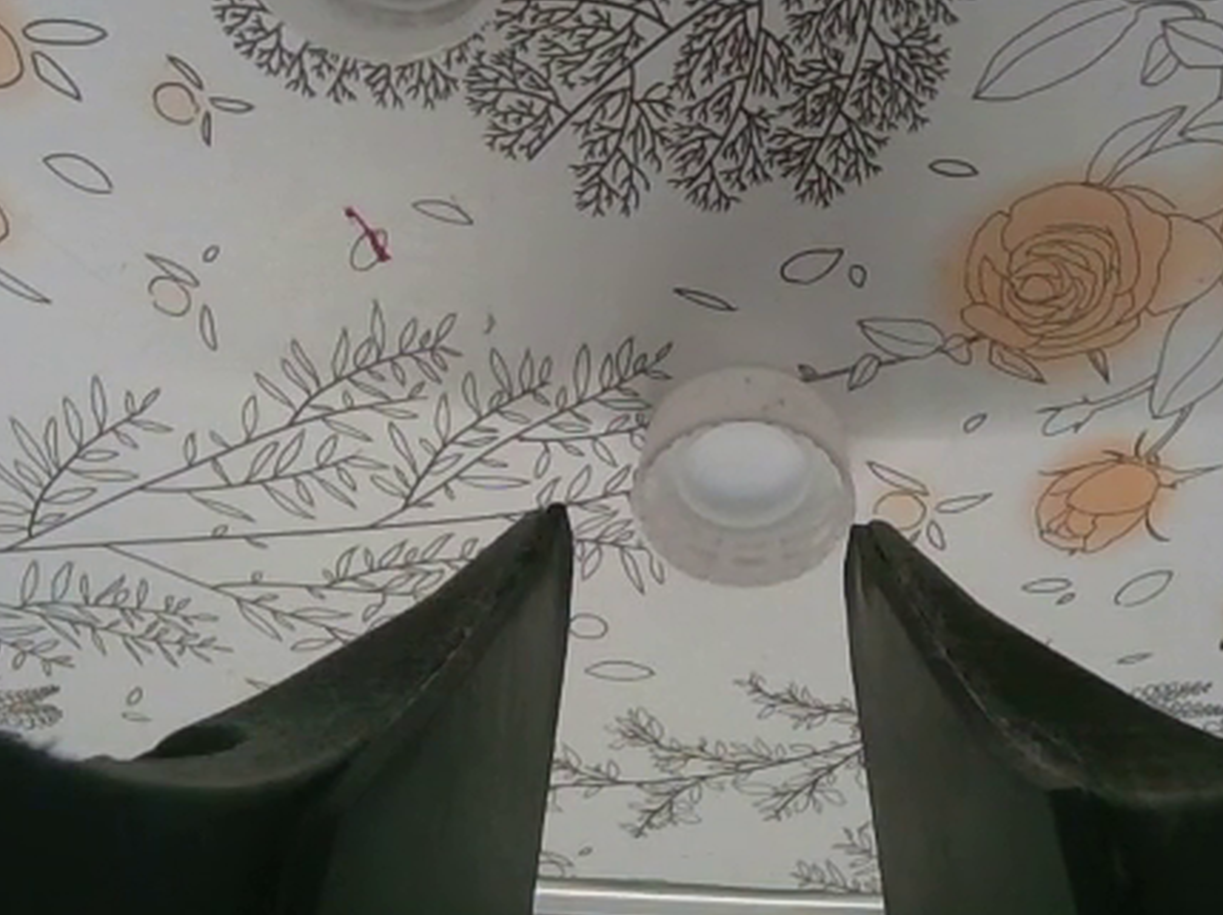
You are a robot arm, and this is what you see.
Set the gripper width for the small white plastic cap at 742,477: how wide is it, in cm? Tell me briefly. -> Around 2.9 centimetres, I'd say.
